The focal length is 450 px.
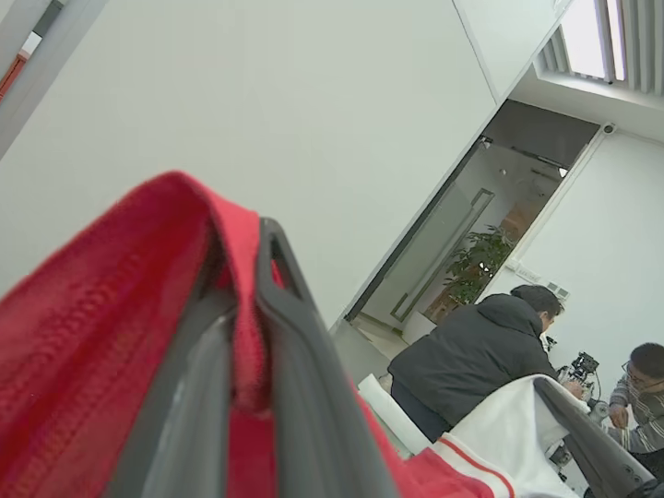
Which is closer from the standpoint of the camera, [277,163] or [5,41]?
[5,41]

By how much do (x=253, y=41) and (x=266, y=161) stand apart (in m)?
0.219

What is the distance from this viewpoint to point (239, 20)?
25.40 inches

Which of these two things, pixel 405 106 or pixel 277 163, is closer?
pixel 277 163

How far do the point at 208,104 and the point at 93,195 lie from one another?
229 mm

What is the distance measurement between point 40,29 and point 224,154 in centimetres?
34.4

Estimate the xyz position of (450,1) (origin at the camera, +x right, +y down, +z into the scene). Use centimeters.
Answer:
(24.4, -51.3, 95.4)

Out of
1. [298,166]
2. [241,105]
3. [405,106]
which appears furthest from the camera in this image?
[405,106]

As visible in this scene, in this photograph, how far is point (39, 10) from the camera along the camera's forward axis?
17.64 inches

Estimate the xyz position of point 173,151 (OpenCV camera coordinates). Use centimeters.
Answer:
(-24.7, -15.3, 67.2)

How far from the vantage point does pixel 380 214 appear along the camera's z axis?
1168 millimetres

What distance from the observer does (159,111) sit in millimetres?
623

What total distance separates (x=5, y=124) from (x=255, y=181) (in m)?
0.433

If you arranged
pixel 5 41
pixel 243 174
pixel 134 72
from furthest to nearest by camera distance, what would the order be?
pixel 243 174 > pixel 134 72 > pixel 5 41

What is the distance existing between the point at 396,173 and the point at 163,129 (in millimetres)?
633

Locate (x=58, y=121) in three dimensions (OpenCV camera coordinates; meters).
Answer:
(-0.358, -0.168, 0.526)

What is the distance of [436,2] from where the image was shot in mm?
925

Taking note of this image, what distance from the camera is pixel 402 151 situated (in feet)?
3.624

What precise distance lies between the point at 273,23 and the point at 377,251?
688 mm

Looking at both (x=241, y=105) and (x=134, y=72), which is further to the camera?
(x=241, y=105)

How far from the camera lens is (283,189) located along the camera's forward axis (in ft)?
2.919

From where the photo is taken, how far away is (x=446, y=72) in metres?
1.062

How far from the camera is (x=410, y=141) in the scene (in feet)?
3.634
